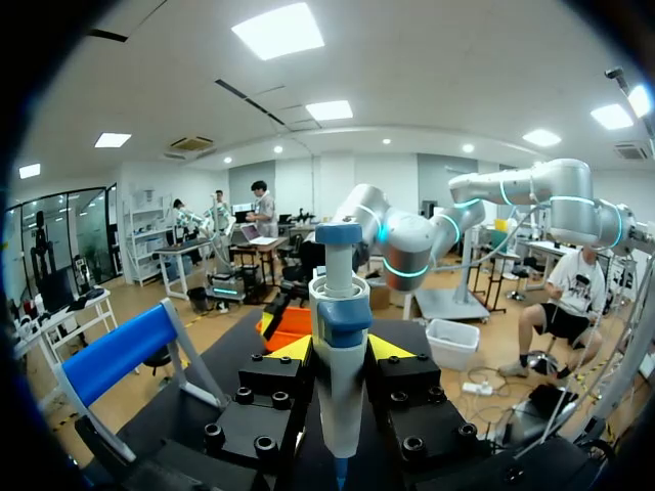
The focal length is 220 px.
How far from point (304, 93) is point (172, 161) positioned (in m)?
3.90

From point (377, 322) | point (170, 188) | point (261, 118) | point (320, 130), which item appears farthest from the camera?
point (170, 188)

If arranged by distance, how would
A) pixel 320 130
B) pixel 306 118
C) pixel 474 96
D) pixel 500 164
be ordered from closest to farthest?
pixel 474 96
pixel 306 118
pixel 320 130
pixel 500 164

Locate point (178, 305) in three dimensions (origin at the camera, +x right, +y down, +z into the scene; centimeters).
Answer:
(-223.0, 70.3, 239.8)

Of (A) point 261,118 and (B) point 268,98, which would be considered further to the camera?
(A) point 261,118

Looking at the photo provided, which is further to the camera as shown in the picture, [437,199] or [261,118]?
[437,199]

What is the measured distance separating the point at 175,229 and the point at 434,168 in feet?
20.89

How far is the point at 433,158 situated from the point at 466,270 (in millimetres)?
3767

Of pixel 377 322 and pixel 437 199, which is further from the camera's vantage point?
pixel 437 199

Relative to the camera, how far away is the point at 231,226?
303.2 cm

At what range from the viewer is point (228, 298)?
8.234 feet

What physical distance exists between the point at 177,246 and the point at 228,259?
966 mm

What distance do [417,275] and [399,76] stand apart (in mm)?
2399

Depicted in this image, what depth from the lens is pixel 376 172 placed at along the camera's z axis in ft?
16.37

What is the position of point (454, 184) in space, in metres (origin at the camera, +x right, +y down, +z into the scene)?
(0.381, -0.230, 0.607)

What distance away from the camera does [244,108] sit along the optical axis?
2.28m

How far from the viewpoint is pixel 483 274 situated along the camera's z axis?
342.4cm

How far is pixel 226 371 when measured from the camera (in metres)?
0.48

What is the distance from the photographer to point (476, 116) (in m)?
2.26

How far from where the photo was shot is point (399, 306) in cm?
249.9

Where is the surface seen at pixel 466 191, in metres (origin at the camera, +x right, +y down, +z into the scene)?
(0.399, -0.198, 0.570)

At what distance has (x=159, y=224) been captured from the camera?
3527 mm

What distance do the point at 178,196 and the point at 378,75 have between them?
4.98 metres
